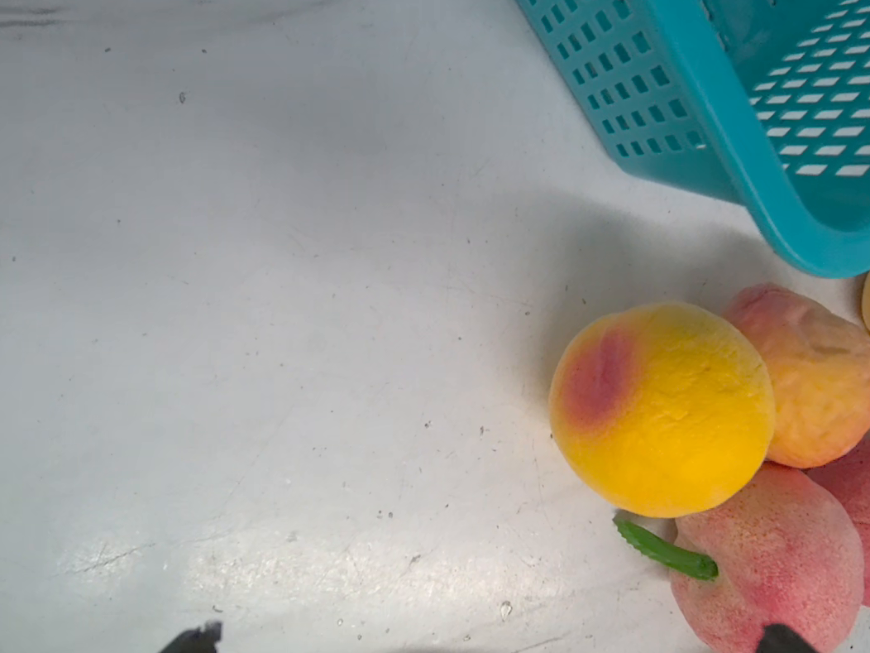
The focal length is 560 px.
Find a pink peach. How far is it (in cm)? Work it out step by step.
Position in the image: (779, 540)
Endpoints: (689, 626), (852, 524)
Span in pixels = sqrt((852 - 689)**2 + (626 - 524)**2) = 192 px
Physical span ~ 7.7 cm
Depth = focal length * physical span / span in pixels = 560 * 7.7 / 192 = 22.5 cm
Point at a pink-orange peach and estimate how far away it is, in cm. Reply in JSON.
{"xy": [823, 357], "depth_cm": 21.8}
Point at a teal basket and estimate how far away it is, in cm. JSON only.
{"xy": [812, 85], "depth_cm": 22.6}
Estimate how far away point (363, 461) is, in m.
0.221
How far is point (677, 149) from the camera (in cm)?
18.4
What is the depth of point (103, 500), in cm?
19.1
